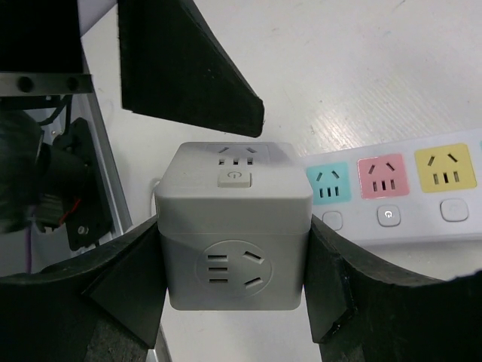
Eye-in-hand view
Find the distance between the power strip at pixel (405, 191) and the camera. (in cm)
22.0 cm
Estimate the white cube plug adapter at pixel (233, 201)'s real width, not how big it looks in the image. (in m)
0.057 m
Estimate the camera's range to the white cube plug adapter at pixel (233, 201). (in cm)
10.5 cm
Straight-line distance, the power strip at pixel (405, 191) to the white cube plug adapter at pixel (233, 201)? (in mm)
169 mm
